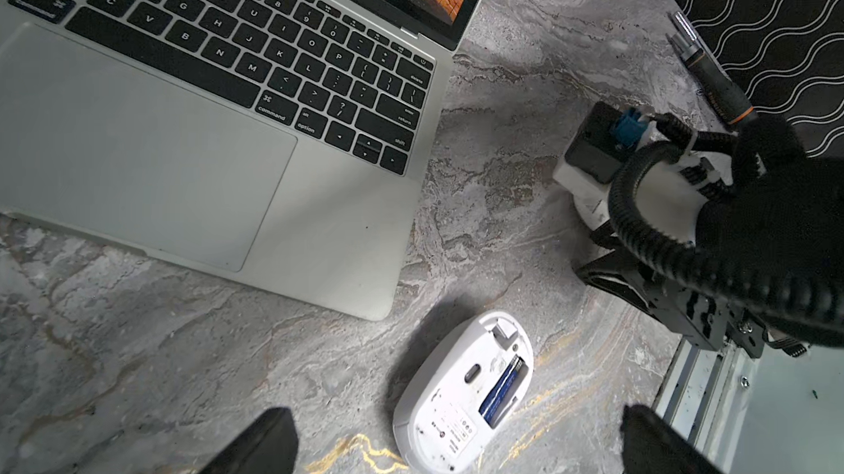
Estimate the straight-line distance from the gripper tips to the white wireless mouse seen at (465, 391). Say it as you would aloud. Thirteen centimetres
